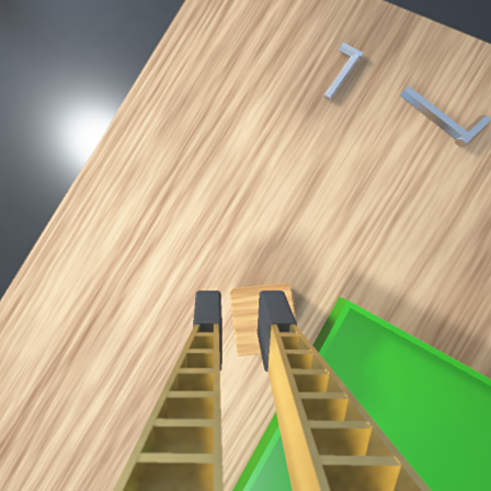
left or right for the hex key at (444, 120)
Right
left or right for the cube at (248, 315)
Right
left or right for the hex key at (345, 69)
Right
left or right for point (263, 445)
Right
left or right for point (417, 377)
Right
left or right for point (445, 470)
Right
